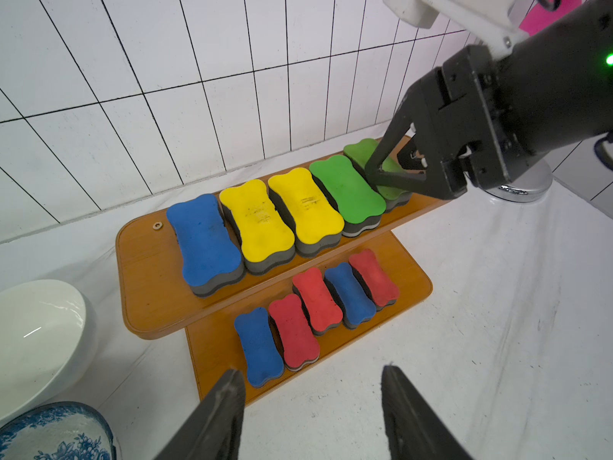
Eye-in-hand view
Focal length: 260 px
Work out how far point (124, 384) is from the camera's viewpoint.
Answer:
26.4 centimetres.
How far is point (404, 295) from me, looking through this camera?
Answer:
32.0 centimetres.
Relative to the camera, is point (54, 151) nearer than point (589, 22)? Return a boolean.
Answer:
False
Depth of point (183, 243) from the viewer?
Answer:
17.3 centimetres.
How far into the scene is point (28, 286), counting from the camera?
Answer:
25.5 centimetres.
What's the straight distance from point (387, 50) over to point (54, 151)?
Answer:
54.9 centimetres.
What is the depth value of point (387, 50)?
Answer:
48.3 centimetres.
